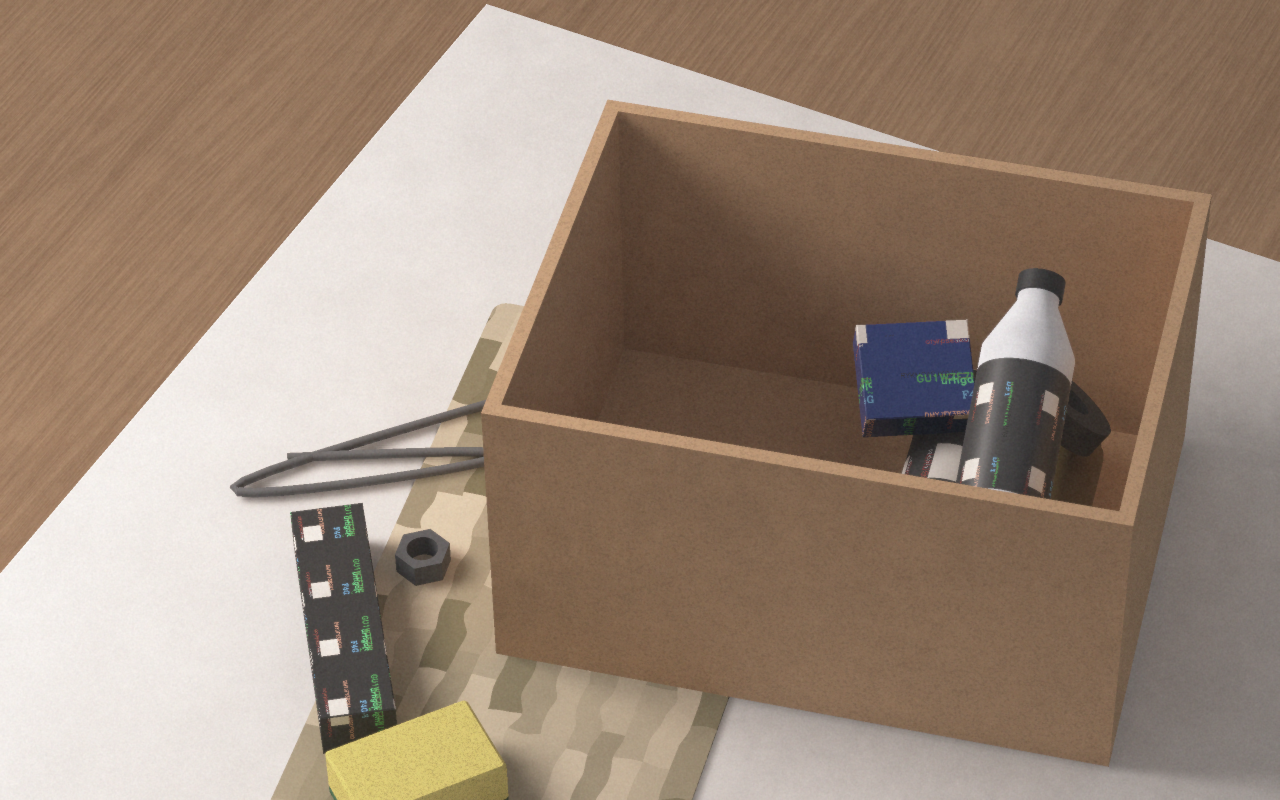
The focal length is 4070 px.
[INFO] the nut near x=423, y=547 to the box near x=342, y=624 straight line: 11 cm
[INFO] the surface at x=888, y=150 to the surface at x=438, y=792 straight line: 51 cm
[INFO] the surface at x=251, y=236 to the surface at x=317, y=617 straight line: 152 cm
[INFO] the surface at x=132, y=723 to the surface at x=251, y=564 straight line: 15 cm
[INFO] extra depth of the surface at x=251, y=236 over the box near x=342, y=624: 148 cm
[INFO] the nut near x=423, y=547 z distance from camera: 269 cm
